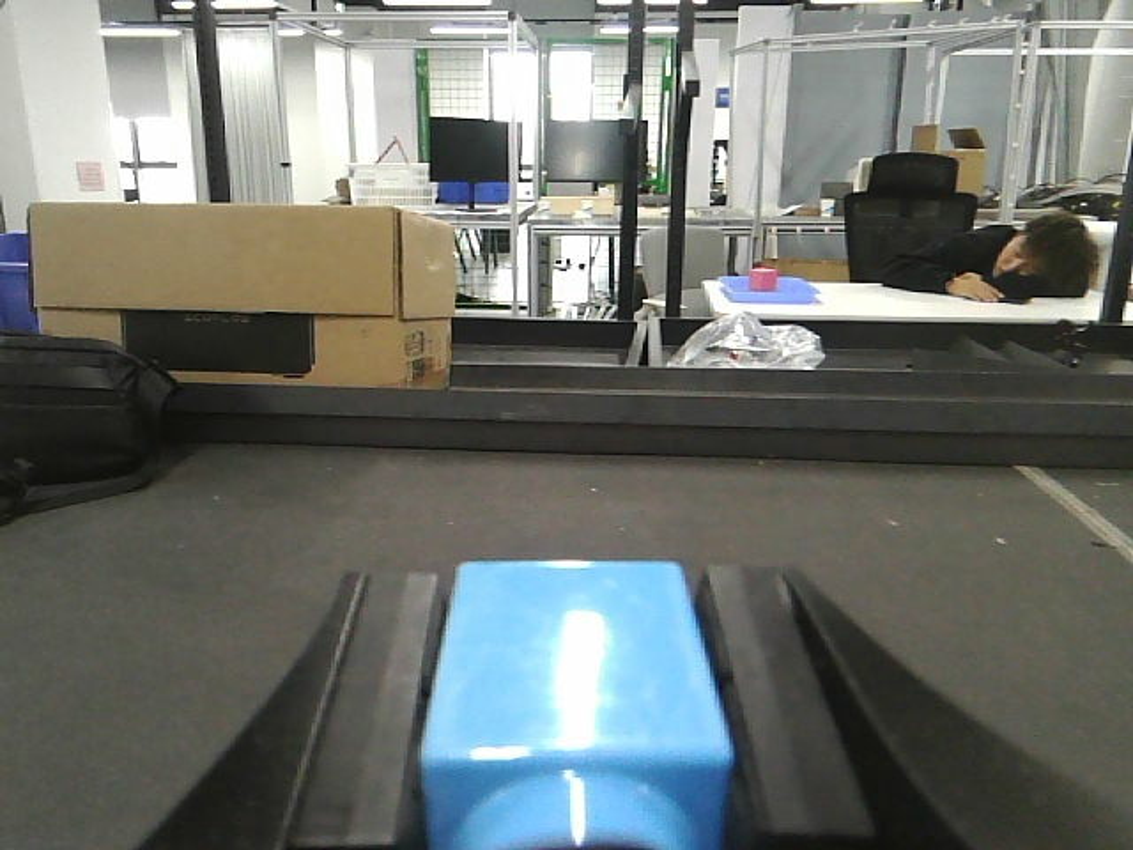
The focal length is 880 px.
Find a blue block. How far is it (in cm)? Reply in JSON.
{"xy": [576, 726], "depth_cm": 8.2}
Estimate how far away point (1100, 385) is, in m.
1.166
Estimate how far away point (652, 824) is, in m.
0.076
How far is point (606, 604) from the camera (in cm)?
10.1
